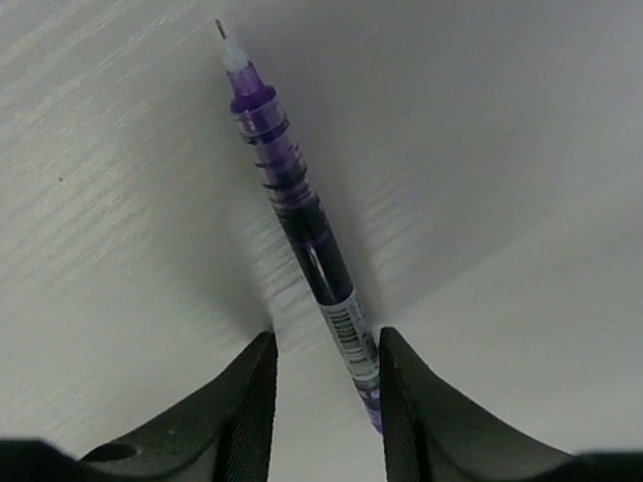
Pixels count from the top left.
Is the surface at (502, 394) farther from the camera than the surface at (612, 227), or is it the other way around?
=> the surface at (502, 394)
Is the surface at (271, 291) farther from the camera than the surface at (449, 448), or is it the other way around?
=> the surface at (271, 291)
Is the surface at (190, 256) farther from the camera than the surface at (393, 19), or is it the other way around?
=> the surface at (190, 256)
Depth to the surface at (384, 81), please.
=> about 4.5 inches
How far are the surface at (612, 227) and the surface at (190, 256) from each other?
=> about 4.2 inches
